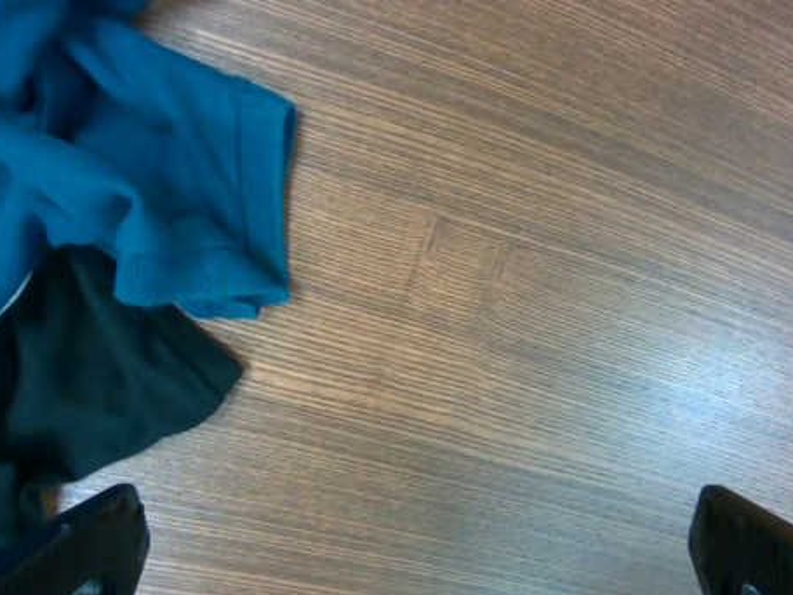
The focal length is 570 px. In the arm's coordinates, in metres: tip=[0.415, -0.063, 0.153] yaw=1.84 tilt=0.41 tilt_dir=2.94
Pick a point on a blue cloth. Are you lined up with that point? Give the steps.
Blue cloth: pixel (42, 159)
Going straight down, the gripper lands at: (352, 353)
Gap right in the picture ≈ -0.101 m
Gap up in the picture ≈ 0.073 m
Picture right, in the arm's axes = (cos(yaw), sin(yaw)) = (cos(1.84), sin(1.84)) = (-0.266, 0.964)
Picture up, in the arm's axes = (-sin(yaw), cos(yaw)) = (-0.964, -0.266)
Move = gap right · picture right + gap up · picture up = -0.101 · (-0.266, 0.964) + 0.073 · (-0.964, -0.266) = (-0.044, -0.117) m
Goal = tip + move = (0.415, -0.063) + (-0.044, -0.117) = (0.371, -0.180) m
Length of the move = √((-0.044)² + (-0.117)²) = 0.125 m
Lined up (within 0.02 m)? 0.125 ≥ 0.02, so no
